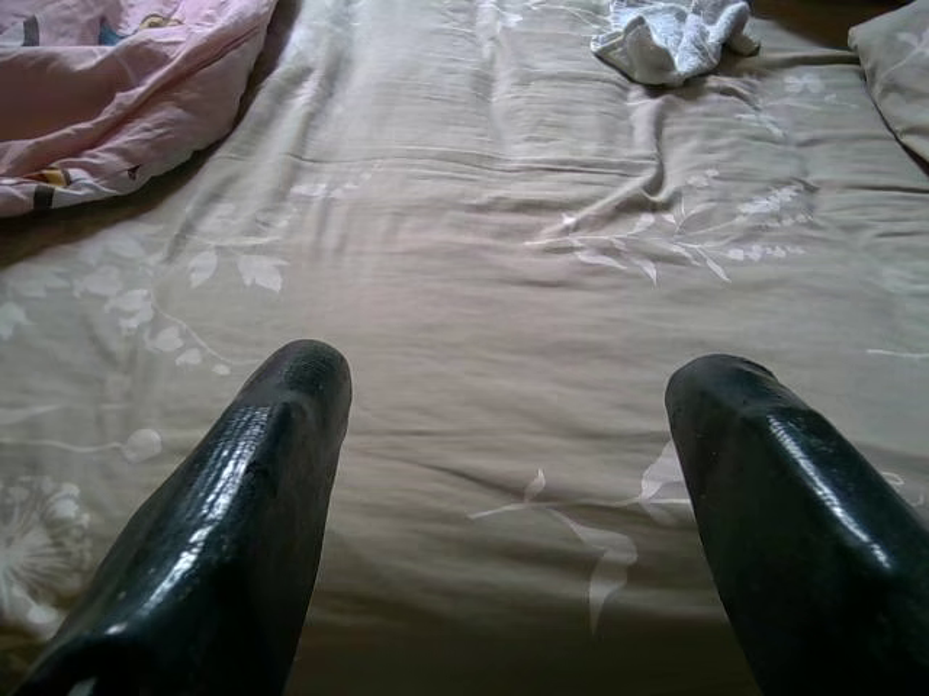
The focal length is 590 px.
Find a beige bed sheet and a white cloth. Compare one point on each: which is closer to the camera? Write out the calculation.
Beige bed sheet: pixel (520, 231), depth ≈ 47.6 cm
White cloth: pixel (665, 42), depth ≈ 61.7 cm
Comparison: 47.6 < 61.7
Closer to the camera: beige bed sheet
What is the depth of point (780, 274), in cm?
46.4
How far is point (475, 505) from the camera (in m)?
0.337
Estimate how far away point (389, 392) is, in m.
0.376
